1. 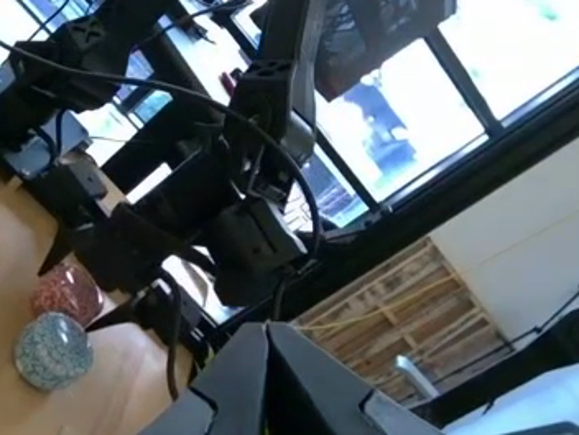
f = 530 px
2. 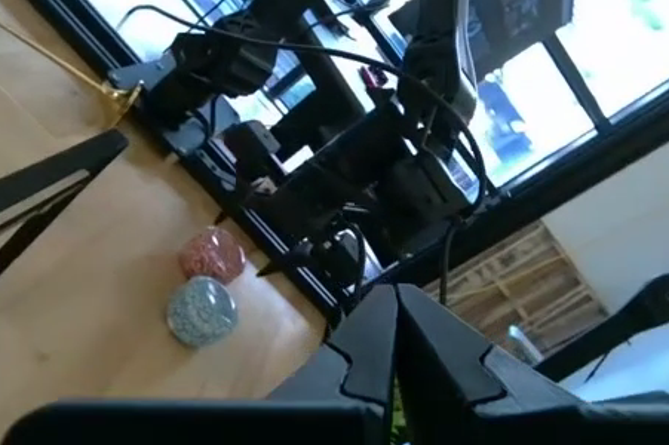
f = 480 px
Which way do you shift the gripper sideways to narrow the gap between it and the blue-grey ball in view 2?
Left
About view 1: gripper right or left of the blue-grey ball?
Right
